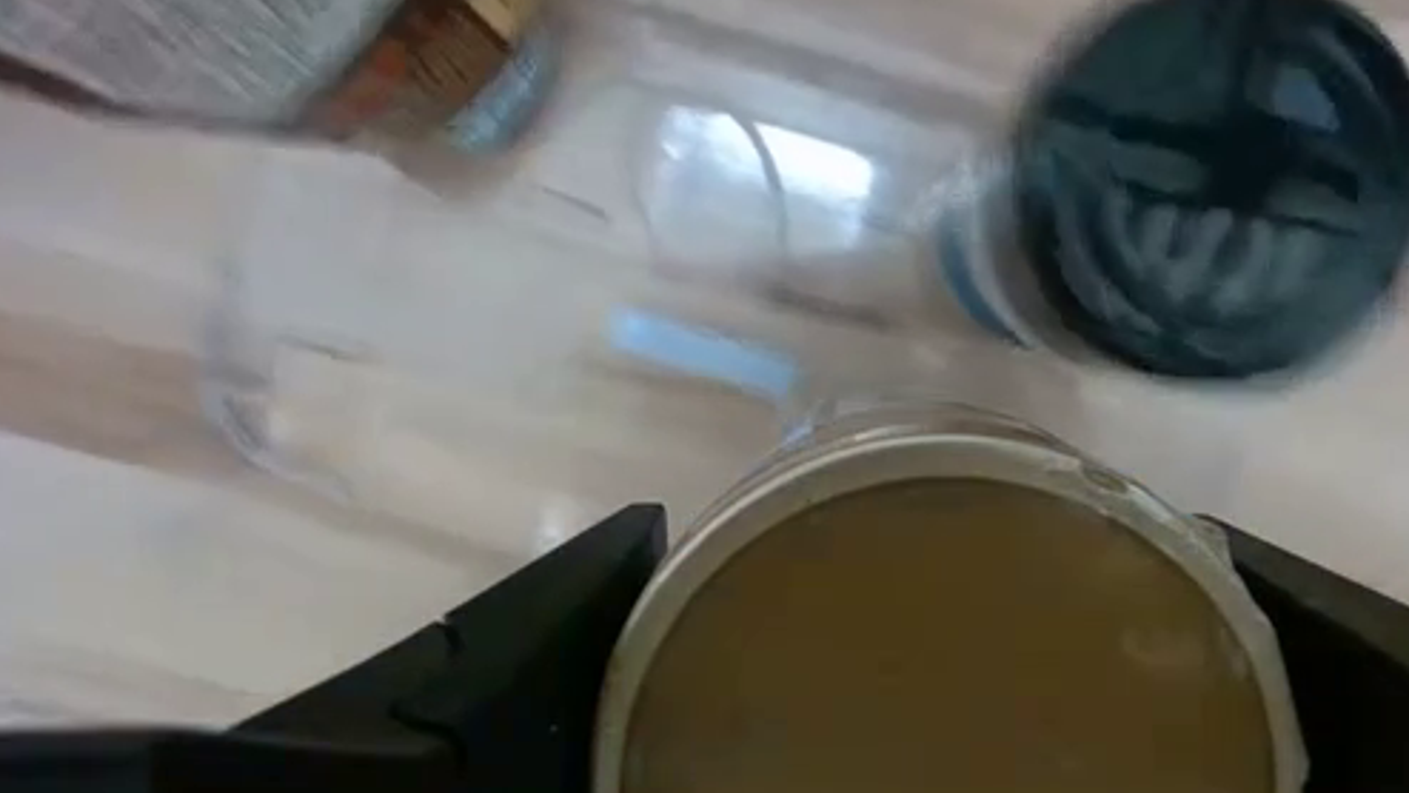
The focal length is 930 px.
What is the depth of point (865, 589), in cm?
7.4
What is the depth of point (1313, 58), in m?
0.094
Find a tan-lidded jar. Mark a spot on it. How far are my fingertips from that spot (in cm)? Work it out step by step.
Where the fingertips would meet: at (921, 550), depth ≈ 10.9 cm
Tan-lidded jar: at (942, 703), depth ≈ 7.5 cm
Forward = object depth - fingertip depth = 7.5 - 10.9 = -3.4 cm
Right of the fingertips ≈ -0.2 cm
Down from the fingertips ≈ 0.7 cm
Straight-line distance = √(forward² + right² + down²) = √((-3.4)² + (-0.2)² + 0.7²) = 3.5 cm
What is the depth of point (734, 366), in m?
0.207
